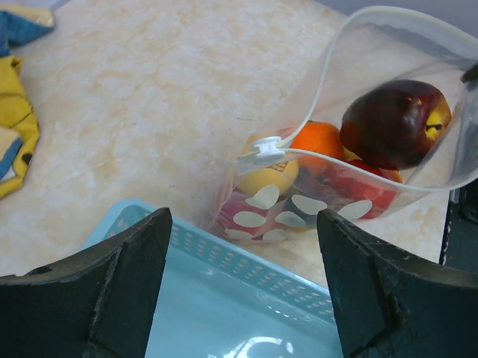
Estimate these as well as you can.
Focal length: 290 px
I need the dark maroon apple near [392, 124] at the orange fruit near [317, 137]. Do I move it left or right in the picture?
A: right
B: left
B
In relation to the blue basket near [229, 303], is the orange fruit near [317, 137] right or left in the image?
A: right
B: left
A
Would a 8 in advance of the gripper push its fingertips past the spot where they're even with the orange fruit near [317, 137]?
A: Yes
B: No
A
Image-space vertical direction needed to move the dark maroon apple near [392, 124] onto the blue basket near [229, 303]: up or down?
A: up
B: down
B
